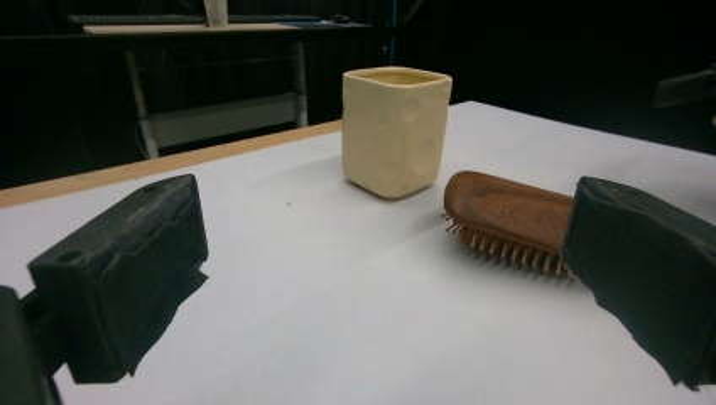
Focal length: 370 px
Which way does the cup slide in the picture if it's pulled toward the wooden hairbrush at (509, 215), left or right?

right

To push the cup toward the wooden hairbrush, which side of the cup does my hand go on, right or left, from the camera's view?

left

